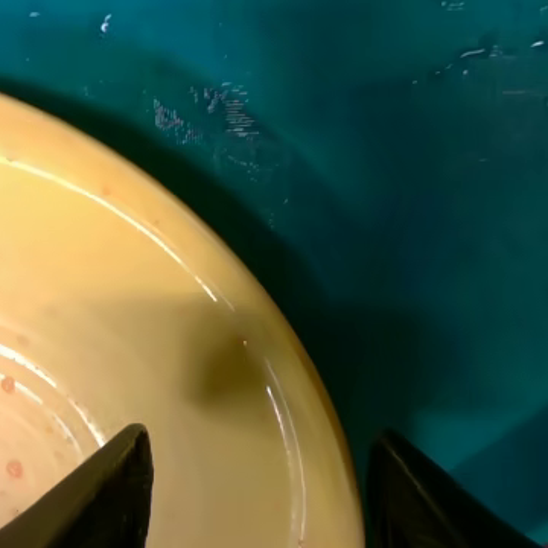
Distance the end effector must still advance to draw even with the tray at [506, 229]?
1.7 centimetres
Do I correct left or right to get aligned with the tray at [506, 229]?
right
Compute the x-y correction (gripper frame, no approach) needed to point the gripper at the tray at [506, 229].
right: 4.7 centimetres and up: 4.0 centimetres
